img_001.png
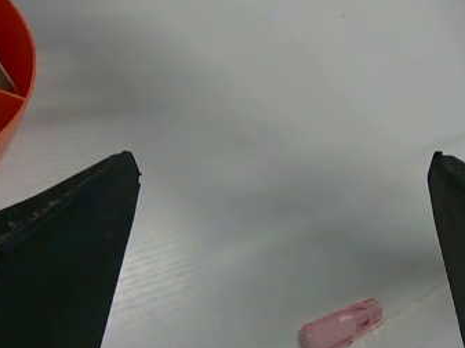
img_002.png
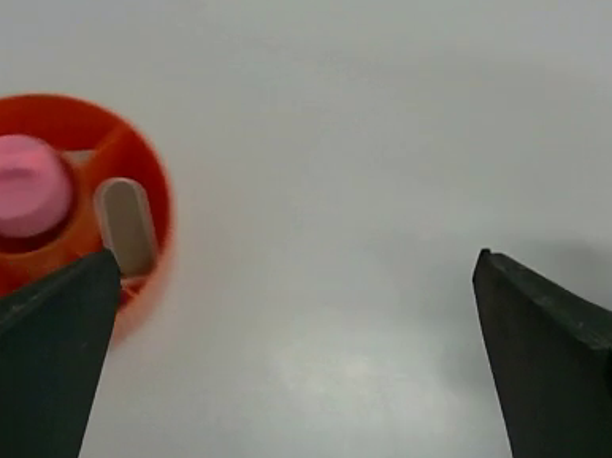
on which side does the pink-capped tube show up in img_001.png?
Right.
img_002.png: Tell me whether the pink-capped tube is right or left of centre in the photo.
Left.
